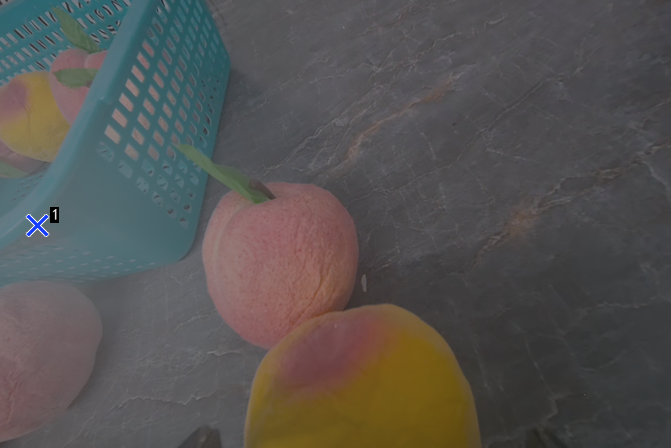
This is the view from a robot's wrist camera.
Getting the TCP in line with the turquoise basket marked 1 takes 142 millimetres to the left and 12 millimetres up.
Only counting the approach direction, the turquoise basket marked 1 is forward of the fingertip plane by 66 millimetres.
